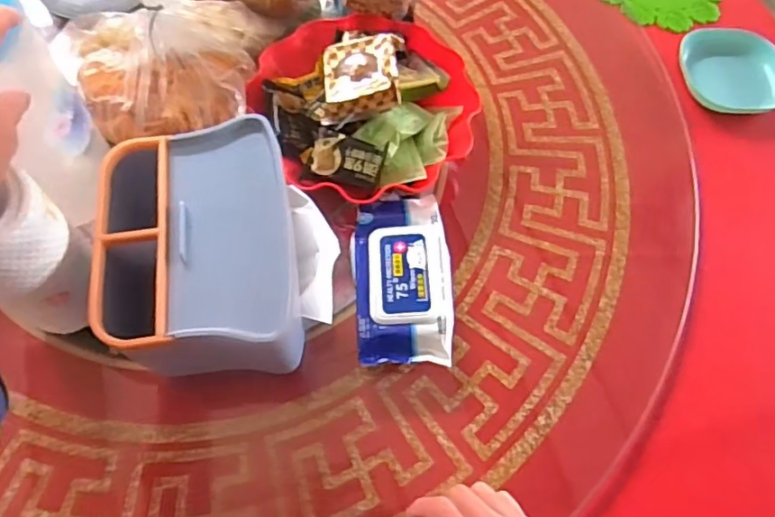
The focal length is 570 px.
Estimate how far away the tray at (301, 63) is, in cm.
58.6
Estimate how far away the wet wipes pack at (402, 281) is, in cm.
54.5
